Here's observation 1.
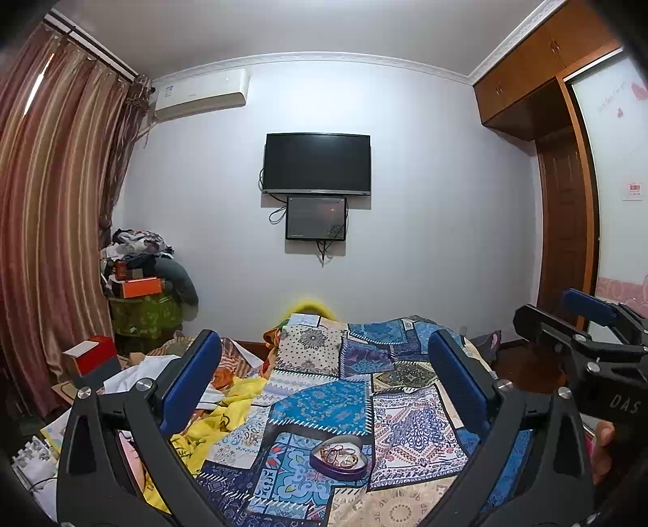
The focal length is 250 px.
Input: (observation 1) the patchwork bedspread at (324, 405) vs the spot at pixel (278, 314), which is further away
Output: The spot at pixel (278, 314).
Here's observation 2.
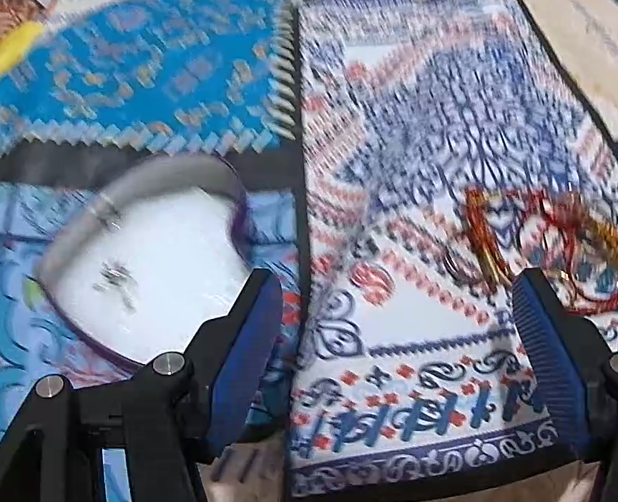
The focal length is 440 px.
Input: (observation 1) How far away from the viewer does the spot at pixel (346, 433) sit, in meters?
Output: ~0.43 m.
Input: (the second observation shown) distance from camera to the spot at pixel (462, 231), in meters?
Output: ~0.16 m.
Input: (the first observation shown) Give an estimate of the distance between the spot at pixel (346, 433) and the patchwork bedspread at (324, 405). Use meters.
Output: ~0.10 m.
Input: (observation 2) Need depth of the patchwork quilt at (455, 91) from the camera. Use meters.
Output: ~0.20 m.
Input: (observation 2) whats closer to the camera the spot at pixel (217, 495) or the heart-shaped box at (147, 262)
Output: The spot at pixel (217, 495).
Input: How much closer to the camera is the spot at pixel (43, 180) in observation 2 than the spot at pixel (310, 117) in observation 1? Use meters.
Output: 1.43 m.
